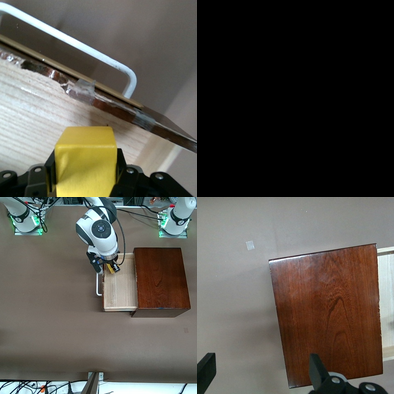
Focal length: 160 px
Operator: Tell me which way, left or right, the TCP should go for the box near (326,311). Answer in a sentence.
Robot: The answer is right.
Operator: How much does the wrist need to advance for the fingertips to be even with the box near (326,311)? Tell me briefly.
Robot: Looks like 22.8 centimetres.
